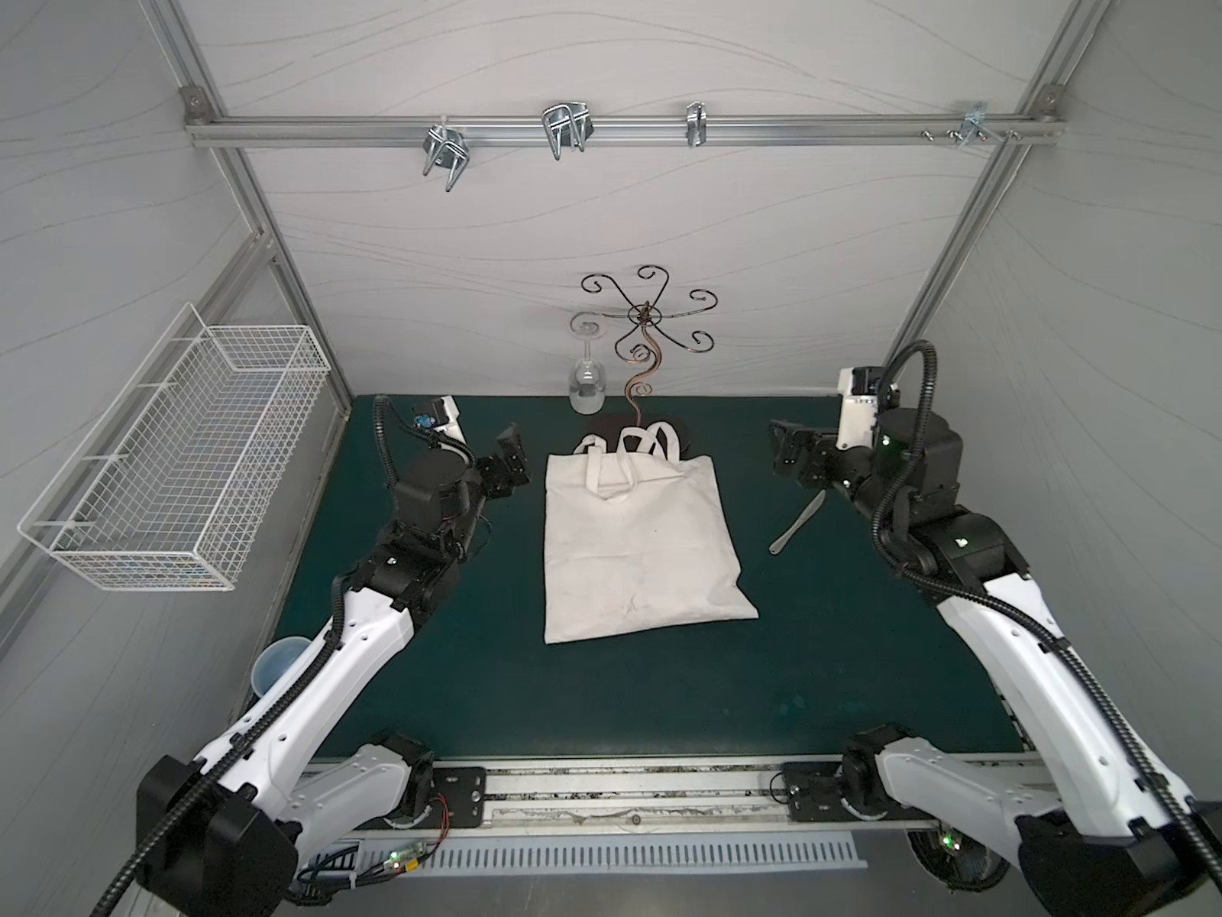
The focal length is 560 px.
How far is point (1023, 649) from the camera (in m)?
0.436
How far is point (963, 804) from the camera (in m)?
0.534
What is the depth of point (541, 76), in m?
0.789
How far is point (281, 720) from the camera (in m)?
0.430
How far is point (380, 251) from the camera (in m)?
1.009
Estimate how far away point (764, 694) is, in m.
0.847
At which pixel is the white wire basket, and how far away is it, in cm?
(176, 486), 69.7 cm
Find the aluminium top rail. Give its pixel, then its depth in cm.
(202, 128), 78.1 cm
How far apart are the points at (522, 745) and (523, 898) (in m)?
0.173
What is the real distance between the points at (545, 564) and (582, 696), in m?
0.217
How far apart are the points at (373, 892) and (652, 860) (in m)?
0.344
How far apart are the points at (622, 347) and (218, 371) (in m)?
0.584
